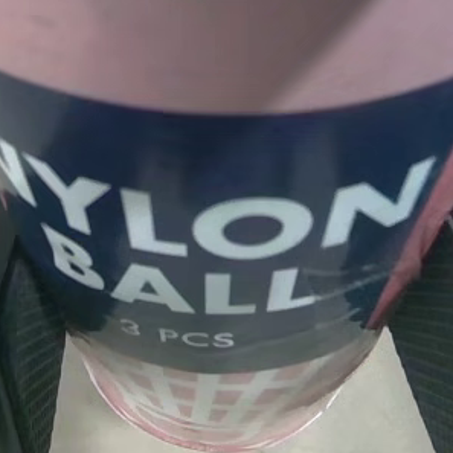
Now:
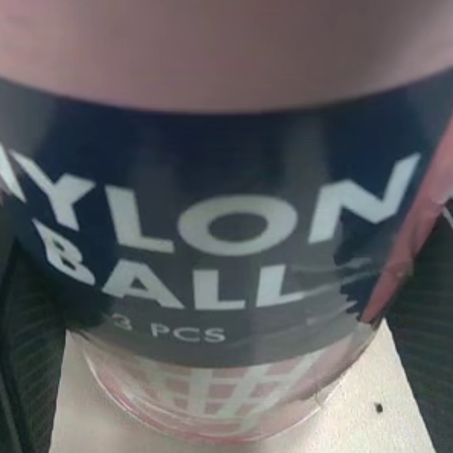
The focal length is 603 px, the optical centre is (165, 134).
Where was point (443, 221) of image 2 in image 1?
on the gripper
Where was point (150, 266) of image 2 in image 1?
moved
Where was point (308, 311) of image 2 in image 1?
on the gripper
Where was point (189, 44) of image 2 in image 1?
moved
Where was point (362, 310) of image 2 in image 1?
on the gripper
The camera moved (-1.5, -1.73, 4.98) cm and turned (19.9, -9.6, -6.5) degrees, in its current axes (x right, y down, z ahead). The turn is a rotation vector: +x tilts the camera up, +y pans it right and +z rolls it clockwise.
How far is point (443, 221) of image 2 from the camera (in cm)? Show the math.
Match in image 1: it moves with the camera, so can't triangulate
Estimated depth ≈ 6.6 cm
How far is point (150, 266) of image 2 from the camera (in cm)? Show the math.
Match in image 1: it moved, so can't triangulate
Estimated depth ≈ 5.6 cm
